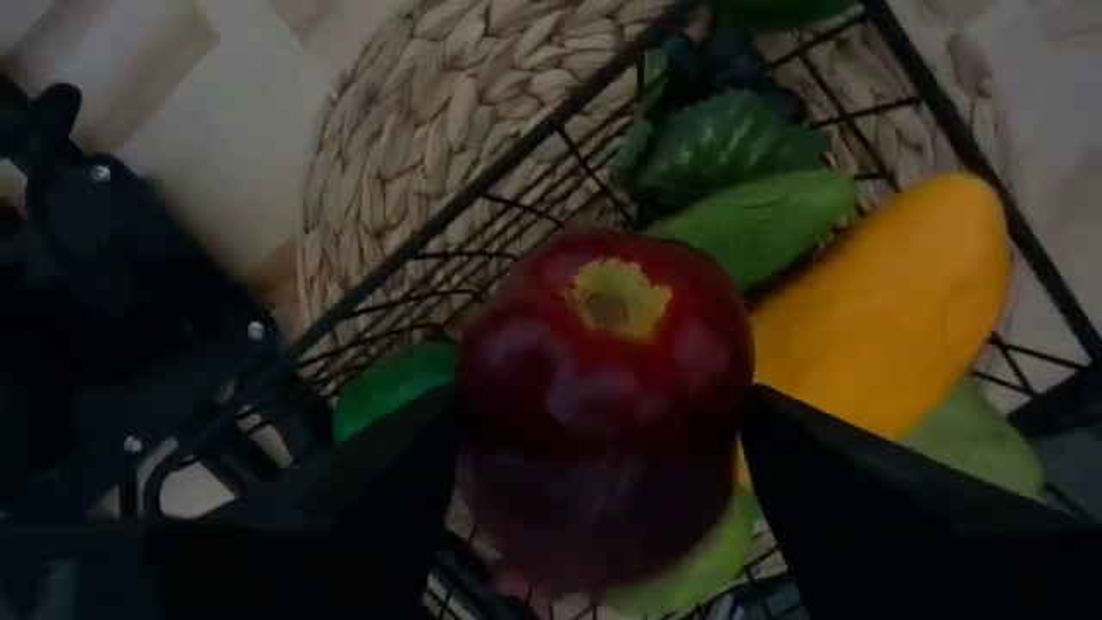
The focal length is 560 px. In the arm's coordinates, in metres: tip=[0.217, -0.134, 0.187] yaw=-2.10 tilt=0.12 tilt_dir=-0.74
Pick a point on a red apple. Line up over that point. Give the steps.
Red apple: pixel (601, 405)
Where the gripper would land: (606, 412)
Error right in the image ≈ -0.002 m
Error up in the image ≈ 0.008 m
Image right, in the arm's axes = (cos(yaw), sin(yaw)) = (cos(-2.10), sin(-2.10)) = (-0.505, -0.863)
Image up, in the arm's axes = (-sin(yaw), cos(yaw)) = (0.863, -0.505)
Move = error right × image right + error up × image up = -0.002 × (-0.505, -0.863) + 0.008 × (0.863, -0.505) = (0.008, -0.002) m
Goal = tip + move = (0.217, -0.134) + (0.008, -0.002) = (0.225, -0.136) m
Distance to move = √(0.008² + (-0.002)²) = 0.008 m
Lined up already (within 0.02 m)? 0.008 < 0.02, so yes
